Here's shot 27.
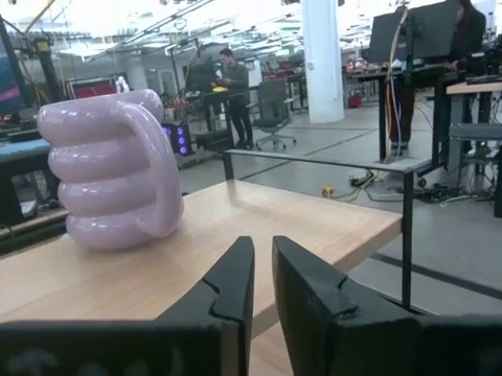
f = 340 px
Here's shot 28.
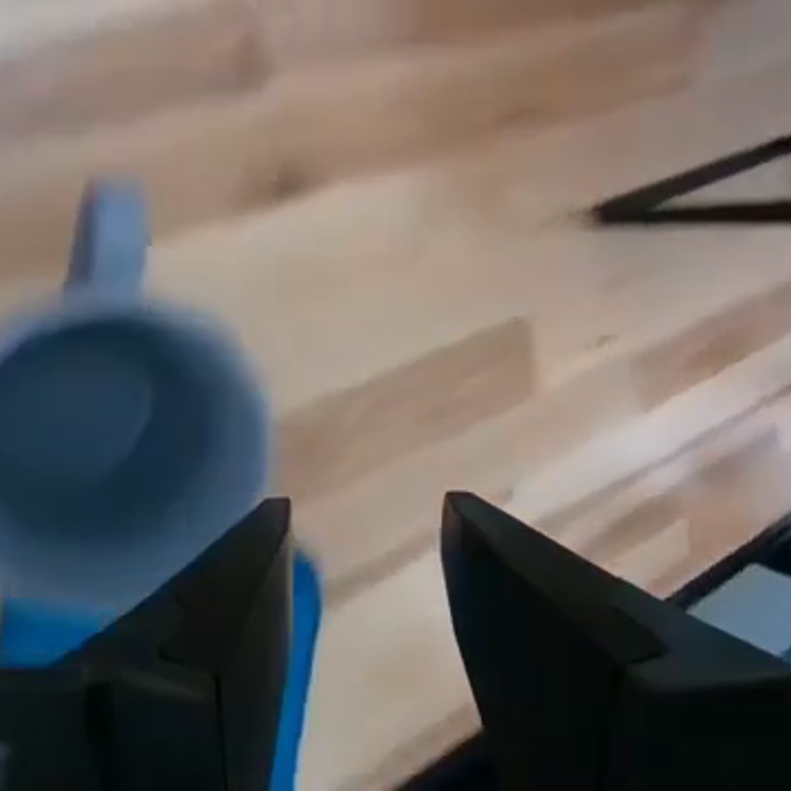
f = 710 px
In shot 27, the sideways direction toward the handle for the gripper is left.
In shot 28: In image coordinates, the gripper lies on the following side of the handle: right.
